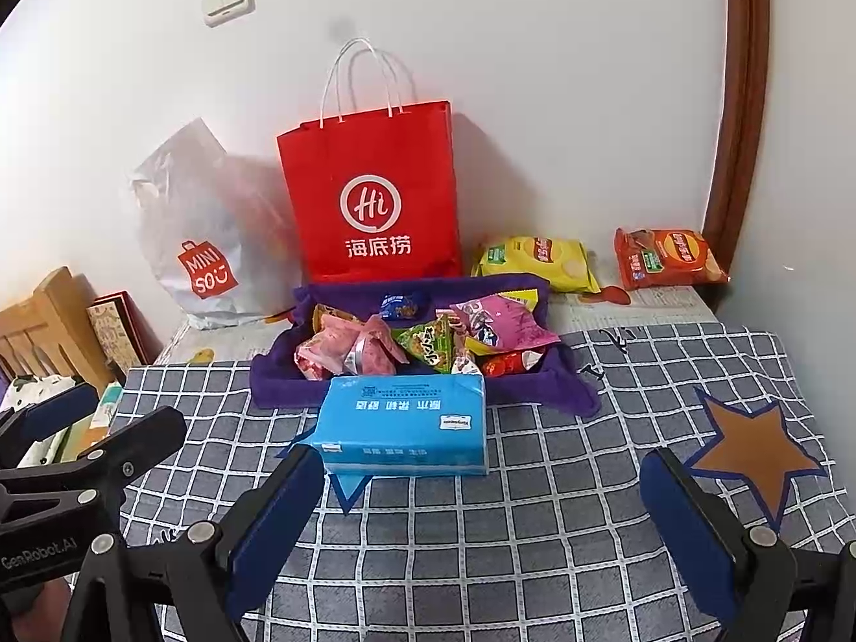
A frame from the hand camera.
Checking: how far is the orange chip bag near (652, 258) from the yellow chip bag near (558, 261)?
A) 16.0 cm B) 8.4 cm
A
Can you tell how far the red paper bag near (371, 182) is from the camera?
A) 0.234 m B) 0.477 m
B
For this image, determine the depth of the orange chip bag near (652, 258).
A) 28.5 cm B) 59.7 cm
B
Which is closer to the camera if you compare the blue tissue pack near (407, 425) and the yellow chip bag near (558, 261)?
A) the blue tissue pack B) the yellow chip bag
A
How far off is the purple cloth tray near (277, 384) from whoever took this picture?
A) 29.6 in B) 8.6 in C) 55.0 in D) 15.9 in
D
